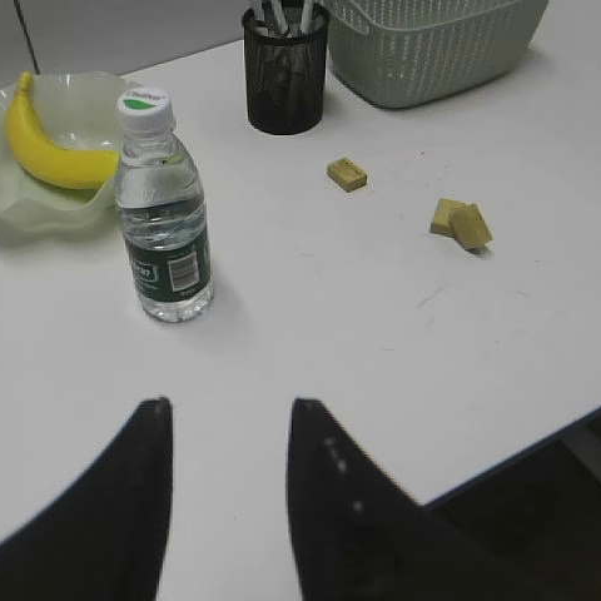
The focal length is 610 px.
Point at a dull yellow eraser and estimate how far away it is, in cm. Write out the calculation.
Position in the image: (441, 224)
Edge pixels: (441, 234), (453, 200)
Span in pixels = sqrt((453 - 441)^2 + (234 - 200)^2) = 36 px
Real span ≈ 3.0 cm
Depth = focal length * real span / span in pixels = 610 * 3.0 / 36 = 50.8 cm
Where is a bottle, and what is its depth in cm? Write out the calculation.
Position in the image: (159, 188)
Edge pixels: (117, 209), (202, 199)
Span in pixels = sqrt((202 - 117)^2 + (209 - 199)^2) = 86 px
Real span ≈ 5.5 cm
Depth = focal length * real span / span in pixels = 610 * 5.5 / 86 = 39.0 cm
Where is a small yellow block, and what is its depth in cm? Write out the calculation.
Position in the image: (343, 169)
Edge pixels: (333, 162), (360, 186)
Span in pixels = sqrt((360 - 333)^2 + (186 - 162)^2) = 36 px
Real span ≈ 3.4 cm
Depth = focal length * real span / span in pixels = 610 * 3.4 / 36 = 57.6 cm
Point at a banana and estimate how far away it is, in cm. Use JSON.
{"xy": [79, 169], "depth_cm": 53.2}
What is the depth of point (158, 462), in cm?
9.9
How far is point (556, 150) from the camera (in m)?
0.561
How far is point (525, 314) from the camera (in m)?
0.437
